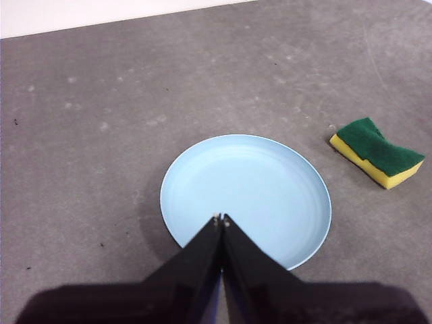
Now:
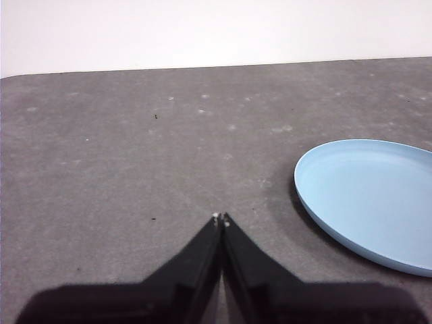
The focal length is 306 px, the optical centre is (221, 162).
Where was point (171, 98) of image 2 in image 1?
[32, 89]
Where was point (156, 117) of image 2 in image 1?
[16, 122]
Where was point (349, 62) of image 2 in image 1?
[228, 8]
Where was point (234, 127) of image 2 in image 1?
[107, 125]
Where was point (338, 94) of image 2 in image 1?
[213, 61]
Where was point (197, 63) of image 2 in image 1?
[58, 24]
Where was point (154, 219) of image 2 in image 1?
[29, 268]
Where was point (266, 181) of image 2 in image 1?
[139, 195]
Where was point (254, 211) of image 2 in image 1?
[128, 235]
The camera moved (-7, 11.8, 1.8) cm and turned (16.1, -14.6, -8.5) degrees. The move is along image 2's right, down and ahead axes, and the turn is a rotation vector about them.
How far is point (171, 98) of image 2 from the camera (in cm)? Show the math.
Same point in image 1: (32, 89)
Lens distortion: small
Corrected for the turn = (32, 89) rotated by (-16.1, 14.6, 8.5) degrees = (136, 161)
Disparity in y = 161 − 98 = 63 px
Pixels from centre = 161 − 162 = -1 px
Depth = (focal length × move down − pixels from centre × move ahead) / disparity = (306 × 11.8 − (-1) × 1.8) / 63 = (3610.8 − (-1.8)) / 63 = 3612.6 / 63 = 57.3 cm
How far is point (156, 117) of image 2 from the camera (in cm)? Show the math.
Same point in image 1: (16, 122)
Lens distortion: small
Corrected for the turn = (16, 122) rotated by (-16.1, 14.6, 8.5) degrees = (116, 187)
Disparity in y = 187 − 117 = 70 px
Pixels from centre = 187 − 162 = 25 px
Depth = (focal length × move down − pixels from centre × move ahead) / disparity = (306 × 11.8 − 25 × 1.8) / 70 = (3610.8 − 45) / 70 = 3565.8 / 70 = 50.9 cm
